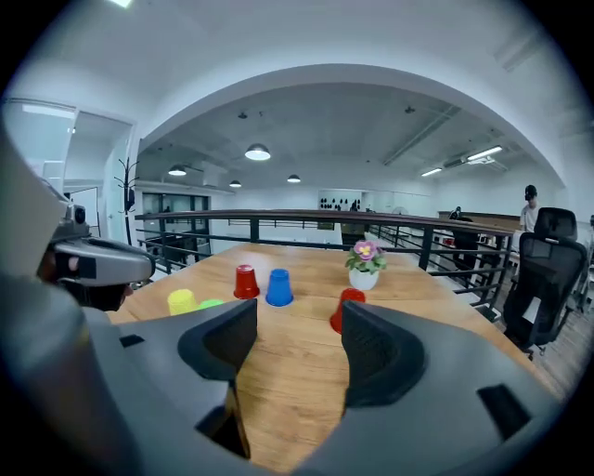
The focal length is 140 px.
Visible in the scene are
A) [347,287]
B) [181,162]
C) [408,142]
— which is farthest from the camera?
[181,162]

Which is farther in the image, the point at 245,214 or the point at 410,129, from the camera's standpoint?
the point at 410,129

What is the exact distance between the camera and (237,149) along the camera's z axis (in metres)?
4.369

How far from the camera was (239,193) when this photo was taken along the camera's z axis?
6632mm

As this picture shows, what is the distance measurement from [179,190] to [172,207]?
781 millimetres

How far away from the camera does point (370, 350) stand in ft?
0.178

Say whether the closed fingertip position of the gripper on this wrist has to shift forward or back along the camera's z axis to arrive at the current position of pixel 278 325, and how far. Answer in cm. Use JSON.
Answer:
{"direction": "forward", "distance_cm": 15.3}

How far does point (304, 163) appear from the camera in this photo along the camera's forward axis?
555.2 cm

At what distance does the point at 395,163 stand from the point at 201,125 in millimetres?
6604

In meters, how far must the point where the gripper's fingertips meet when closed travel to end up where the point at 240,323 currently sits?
0.044

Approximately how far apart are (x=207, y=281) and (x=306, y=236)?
611.6 cm

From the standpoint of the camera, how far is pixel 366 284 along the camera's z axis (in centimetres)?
38.5

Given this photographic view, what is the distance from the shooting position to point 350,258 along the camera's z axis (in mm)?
404

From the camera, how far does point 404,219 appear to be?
2.570ft

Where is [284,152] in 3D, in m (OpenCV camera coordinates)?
(-0.519, -3.154, 4.944)

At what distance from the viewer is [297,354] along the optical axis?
194 millimetres

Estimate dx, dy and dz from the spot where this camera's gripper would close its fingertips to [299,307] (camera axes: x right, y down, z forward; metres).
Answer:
(0.010, 0.125, 0.214)

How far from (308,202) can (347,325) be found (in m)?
6.668

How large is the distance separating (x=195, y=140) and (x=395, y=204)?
7.480 m

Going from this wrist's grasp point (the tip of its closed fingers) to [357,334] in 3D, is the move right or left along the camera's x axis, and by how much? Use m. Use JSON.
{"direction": "right", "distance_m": 0.041}

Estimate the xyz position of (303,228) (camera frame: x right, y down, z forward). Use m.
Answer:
(0.238, -0.287, 6.629)

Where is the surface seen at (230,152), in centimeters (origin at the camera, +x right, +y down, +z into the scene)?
(-251.7, -303.9, 454.7)

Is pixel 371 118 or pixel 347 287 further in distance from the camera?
pixel 371 118

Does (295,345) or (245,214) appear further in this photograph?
(245,214)

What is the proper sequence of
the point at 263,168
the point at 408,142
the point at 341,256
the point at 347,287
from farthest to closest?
1. the point at 263,168
2. the point at 408,142
3. the point at 341,256
4. the point at 347,287

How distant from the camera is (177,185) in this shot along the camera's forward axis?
4.207 m

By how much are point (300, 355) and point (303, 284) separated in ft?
0.804
